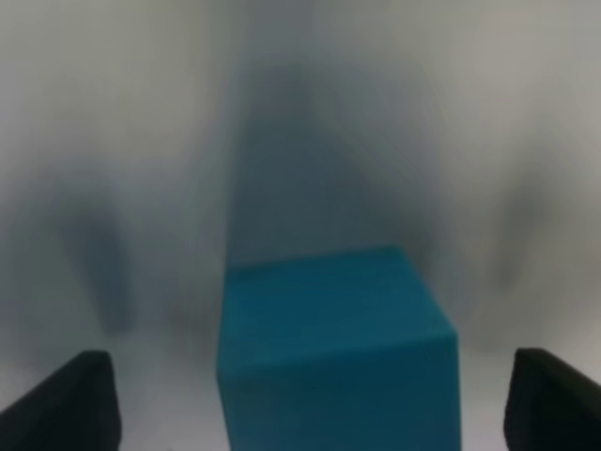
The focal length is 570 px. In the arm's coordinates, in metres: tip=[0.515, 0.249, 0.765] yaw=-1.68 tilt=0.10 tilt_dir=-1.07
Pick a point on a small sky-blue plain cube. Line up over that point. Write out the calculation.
Small sky-blue plain cube: at (336, 361)
Going straight down, the gripper lands at: (321, 367)
Offset right in the image ≈ 0.000 m
Offset up in the image ≈ 0.018 m
Image right, in the arm's axes = (cos(yaw), sin(yaw)) = (cos(-1.68), sin(-1.68)) = (-0.109, -0.994)
Image up, in the arm's axes = (-sin(yaw), cos(yaw)) = (0.994, -0.109)
Move = offset right × image right + offset up × image up = 0.000 × (-0.109, -0.994) + 0.018 × (0.994, -0.109) = (0.018, -0.002) m
New position = tip + move = (0.515, 0.249) + (0.018, -0.002) = (0.533, 0.247) m
Length of the move = √(0.018² + (-0.002)²) = 0.018 m
Already lined up (within 0.02 m)? 0.018 < 0.02, so yes
